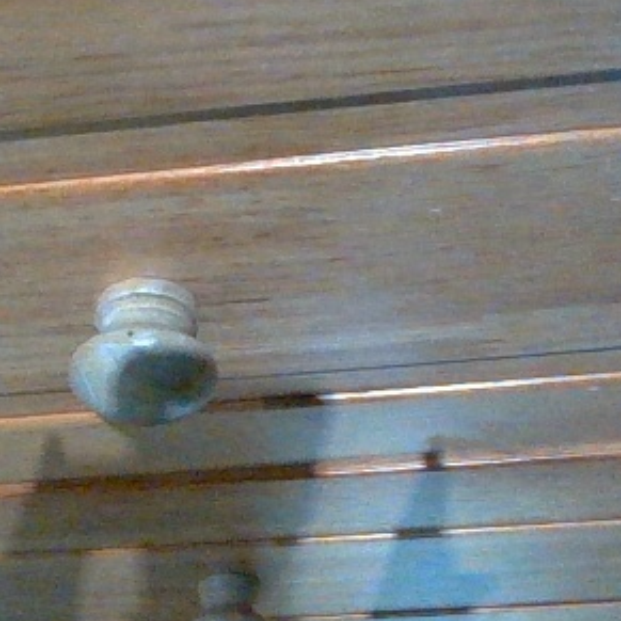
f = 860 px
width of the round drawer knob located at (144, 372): 2 cm
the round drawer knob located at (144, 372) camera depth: 13 cm
